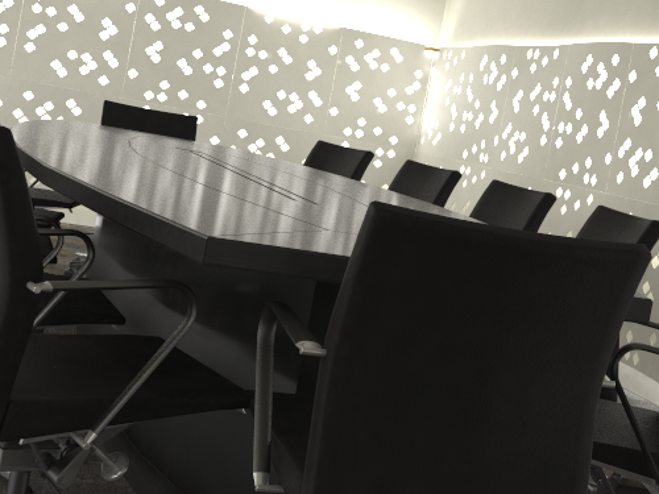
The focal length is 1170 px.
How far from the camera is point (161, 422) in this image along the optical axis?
2492 mm

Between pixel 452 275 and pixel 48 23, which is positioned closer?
pixel 452 275

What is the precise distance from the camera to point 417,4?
23.5ft

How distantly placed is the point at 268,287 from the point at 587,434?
705 millimetres

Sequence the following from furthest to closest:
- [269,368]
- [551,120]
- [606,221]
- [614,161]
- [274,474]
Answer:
[551,120], [614,161], [606,221], [274,474], [269,368]

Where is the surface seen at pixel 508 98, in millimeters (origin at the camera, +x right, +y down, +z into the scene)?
(923, -769, 5966)

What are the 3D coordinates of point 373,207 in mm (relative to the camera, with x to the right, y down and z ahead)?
(56, -50, 1478)

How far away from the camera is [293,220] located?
213 cm

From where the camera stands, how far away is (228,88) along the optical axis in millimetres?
6789

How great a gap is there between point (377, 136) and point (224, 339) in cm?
491

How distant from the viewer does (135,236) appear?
285 centimetres

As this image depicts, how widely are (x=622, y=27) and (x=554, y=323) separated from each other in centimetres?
378

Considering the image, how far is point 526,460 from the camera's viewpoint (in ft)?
5.34

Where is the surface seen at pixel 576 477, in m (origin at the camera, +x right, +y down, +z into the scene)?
(0.35, 0.33, 1.66)

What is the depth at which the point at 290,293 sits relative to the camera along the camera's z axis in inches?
81.9

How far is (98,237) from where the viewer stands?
3.36 metres

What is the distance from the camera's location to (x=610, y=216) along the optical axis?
9.87 feet

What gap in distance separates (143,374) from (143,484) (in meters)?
0.80

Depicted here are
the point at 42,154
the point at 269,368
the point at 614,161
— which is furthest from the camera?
the point at 614,161

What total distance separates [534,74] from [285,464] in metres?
4.35

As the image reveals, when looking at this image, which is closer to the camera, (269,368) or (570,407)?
(570,407)

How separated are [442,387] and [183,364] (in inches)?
24.5

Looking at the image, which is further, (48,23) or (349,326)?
(48,23)
